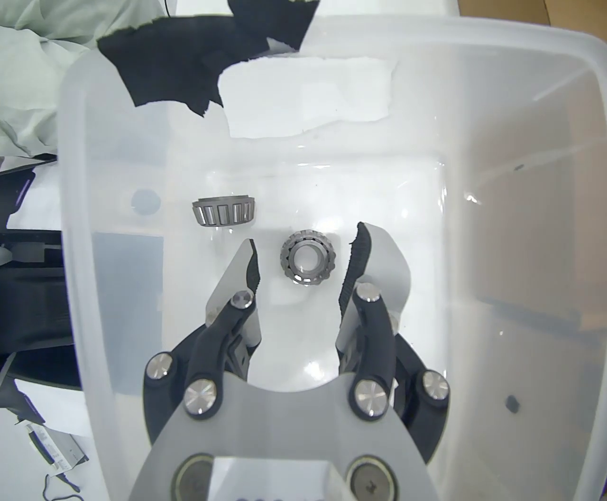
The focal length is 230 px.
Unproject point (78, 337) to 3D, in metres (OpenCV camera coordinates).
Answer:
(-0.068, 0.030, 0.067)

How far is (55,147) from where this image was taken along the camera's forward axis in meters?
0.364

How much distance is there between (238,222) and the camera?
0.438ft

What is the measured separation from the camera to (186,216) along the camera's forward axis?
0.528ft

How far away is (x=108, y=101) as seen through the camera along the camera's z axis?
0.250 ft

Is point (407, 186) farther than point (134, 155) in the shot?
Yes

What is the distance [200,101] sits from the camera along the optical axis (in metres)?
0.086

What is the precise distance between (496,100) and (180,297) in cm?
21.6

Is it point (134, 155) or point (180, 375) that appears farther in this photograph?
point (134, 155)

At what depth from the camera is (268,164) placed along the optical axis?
0.157m

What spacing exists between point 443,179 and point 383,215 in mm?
49

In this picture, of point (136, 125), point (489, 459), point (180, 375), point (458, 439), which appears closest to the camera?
point (180, 375)

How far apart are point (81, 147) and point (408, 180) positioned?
6.83 inches

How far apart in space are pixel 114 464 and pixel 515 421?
0.187 m

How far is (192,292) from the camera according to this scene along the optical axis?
0.163 m

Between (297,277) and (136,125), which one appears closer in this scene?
(136,125)

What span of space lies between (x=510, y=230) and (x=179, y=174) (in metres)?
0.202

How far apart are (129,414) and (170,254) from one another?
103mm

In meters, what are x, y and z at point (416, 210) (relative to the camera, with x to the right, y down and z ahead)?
(0.086, -0.022, 0.159)

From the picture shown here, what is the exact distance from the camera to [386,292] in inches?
3.57

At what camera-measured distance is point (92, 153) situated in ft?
0.241

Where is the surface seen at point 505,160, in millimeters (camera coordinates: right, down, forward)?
(109, -42, 110)

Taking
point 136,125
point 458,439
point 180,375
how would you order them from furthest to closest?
point 458,439, point 136,125, point 180,375
